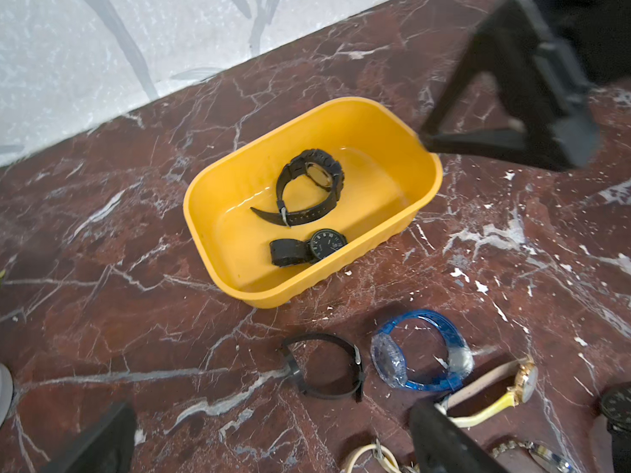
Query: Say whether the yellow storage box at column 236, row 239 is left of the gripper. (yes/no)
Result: yes
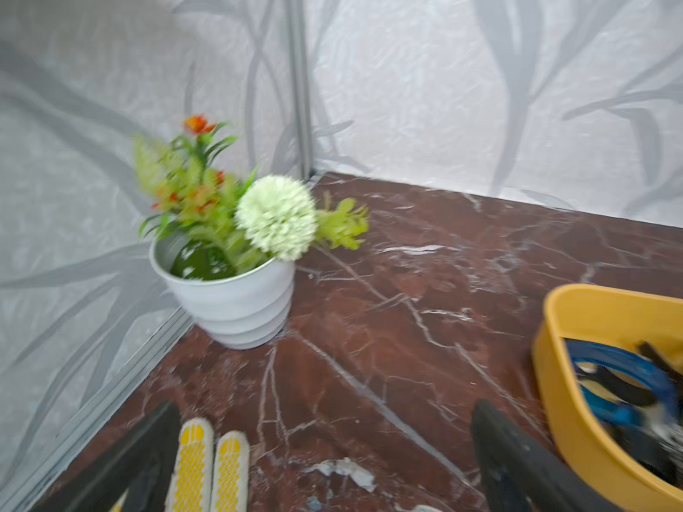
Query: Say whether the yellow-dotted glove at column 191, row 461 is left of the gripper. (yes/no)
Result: yes
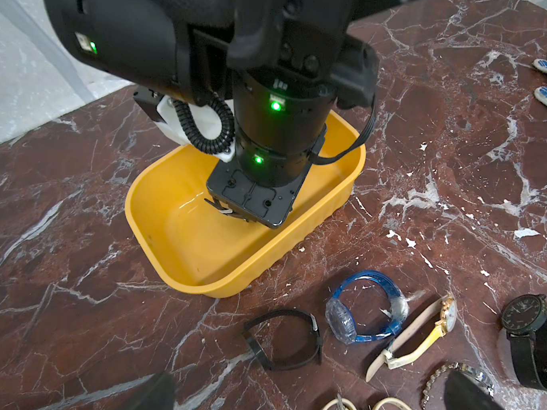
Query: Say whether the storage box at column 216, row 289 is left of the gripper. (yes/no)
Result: yes
